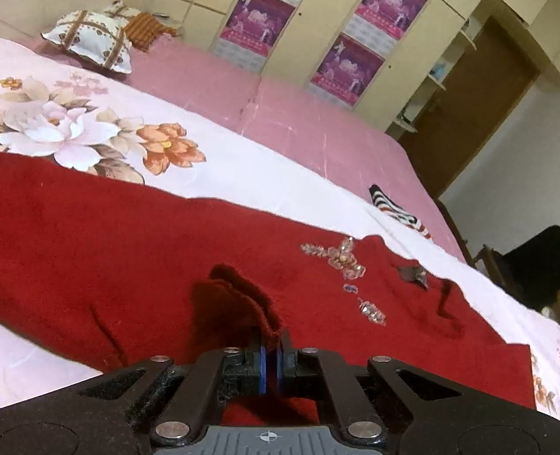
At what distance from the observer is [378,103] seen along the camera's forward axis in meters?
2.326

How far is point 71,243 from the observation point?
0.157 meters

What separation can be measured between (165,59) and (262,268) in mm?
1434

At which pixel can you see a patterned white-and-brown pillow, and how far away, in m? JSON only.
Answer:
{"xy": [94, 39], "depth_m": 0.852}

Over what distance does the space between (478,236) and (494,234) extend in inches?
7.14

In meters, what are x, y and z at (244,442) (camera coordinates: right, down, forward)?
(-0.007, 0.044, 0.058)

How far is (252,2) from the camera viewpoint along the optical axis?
1.880 m

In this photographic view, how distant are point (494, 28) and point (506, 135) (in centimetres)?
110.5

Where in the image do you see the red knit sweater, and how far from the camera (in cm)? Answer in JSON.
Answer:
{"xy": [63, 256], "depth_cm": 14.9}

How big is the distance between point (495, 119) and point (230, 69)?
2656mm

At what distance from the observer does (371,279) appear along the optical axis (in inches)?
11.15

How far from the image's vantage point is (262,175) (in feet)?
1.034

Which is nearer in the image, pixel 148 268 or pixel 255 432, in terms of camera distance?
pixel 255 432

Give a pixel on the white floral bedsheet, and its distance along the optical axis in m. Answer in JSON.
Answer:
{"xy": [63, 129], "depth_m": 0.224}

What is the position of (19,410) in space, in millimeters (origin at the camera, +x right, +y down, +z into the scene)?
(-63, 43, 52)

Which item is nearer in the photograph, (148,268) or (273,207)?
(148,268)

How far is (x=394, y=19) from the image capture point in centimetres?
188.6

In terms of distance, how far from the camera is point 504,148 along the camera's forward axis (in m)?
2.676

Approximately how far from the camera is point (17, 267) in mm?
130

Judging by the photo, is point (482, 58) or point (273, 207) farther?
point (482, 58)
